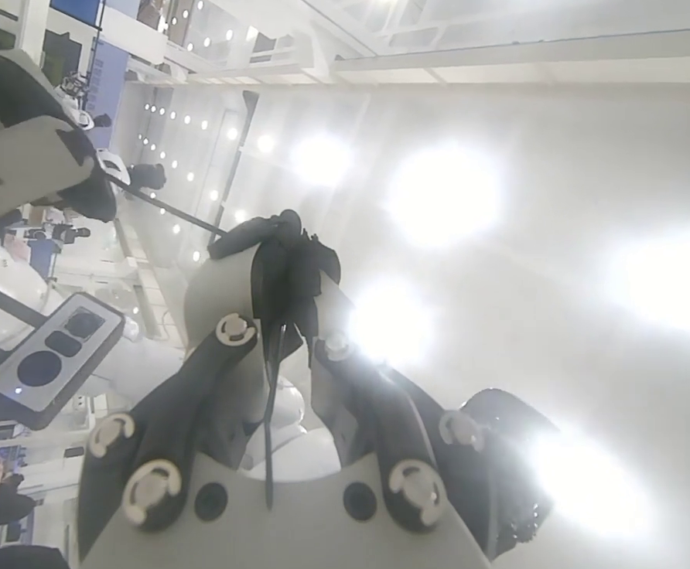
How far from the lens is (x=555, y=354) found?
141.82 inches

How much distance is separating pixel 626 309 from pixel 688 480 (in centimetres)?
123.3

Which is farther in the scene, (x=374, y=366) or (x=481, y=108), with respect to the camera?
(x=481, y=108)

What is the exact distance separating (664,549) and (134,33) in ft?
25.675

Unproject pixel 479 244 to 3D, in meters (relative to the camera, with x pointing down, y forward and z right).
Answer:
(-0.474, 4.069, 1.432)

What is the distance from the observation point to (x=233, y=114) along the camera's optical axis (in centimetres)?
603.0

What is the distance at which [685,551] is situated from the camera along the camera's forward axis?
298.3 centimetres

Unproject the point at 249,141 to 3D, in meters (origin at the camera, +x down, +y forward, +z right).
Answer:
(-2.706, 6.060, -1.830)

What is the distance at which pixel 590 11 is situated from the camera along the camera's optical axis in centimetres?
348.8

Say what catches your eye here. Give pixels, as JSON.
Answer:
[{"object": "zip tie", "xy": [268, 391]}]

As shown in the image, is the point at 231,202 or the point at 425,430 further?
the point at 231,202

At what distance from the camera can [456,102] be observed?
431.6 centimetres

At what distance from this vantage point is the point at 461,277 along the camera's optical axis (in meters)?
4.172

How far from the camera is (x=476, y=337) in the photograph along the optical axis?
404.1 centimetres

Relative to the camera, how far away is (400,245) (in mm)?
4618

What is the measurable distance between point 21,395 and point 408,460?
18.6 centimetres

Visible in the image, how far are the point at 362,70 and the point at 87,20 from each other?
3.724 meters

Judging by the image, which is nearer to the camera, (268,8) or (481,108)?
(481,108)
